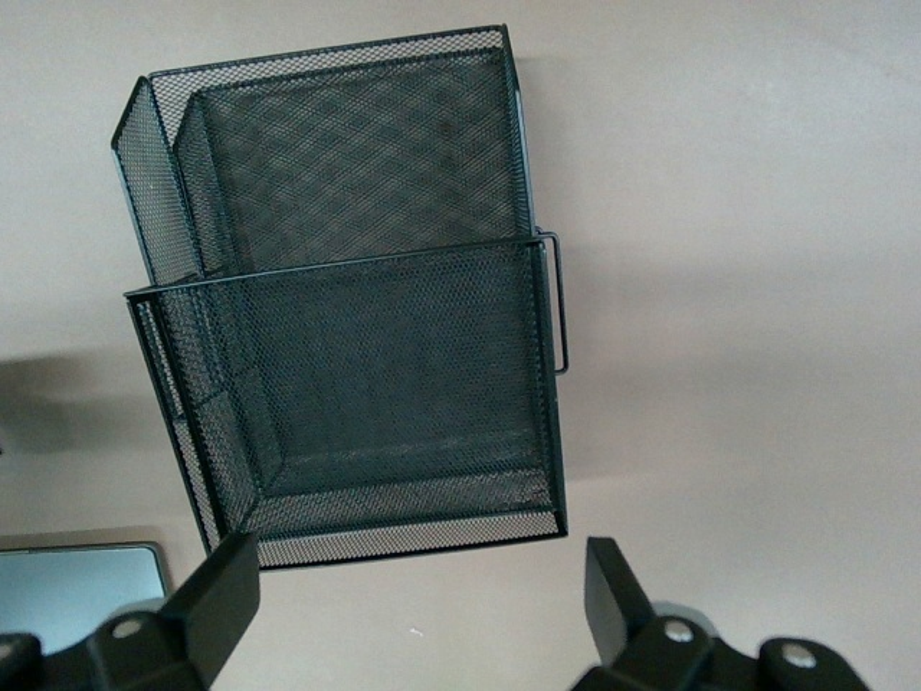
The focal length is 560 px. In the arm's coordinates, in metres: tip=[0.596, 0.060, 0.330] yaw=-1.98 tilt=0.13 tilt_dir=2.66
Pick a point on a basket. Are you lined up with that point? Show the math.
Basket: at (343, 315)
Where the gripper would land: (450, 326)
Error right in the image ≈ -0.091 m
Error up in the image ≈ 0.009 m
Image right, in the arm's axes = (cos(yaw), sin(yaw)) = (cos(-1.98), sin(-1.98)) = (-0.398, -0.917)
Image up, in the arm's axes = (-sin(yaw), cos(yaw)) = (0.917, -0.398)
Move = error right * image right + error up * image up = -0.091 * (-0.398, -0.917) + 0.009 * (0.917, -0.398) = (0.044, 0.080) m
Goal = tip + move = (0.596, 0.060) + (0.044, 0.080) = (0.640, 0.140) m
Distance to move = sqrt(0.044^2 + 0.080^2) = 0.091 m
Lined up (within 0.02 m)? 0.091 >= 0.02, so no
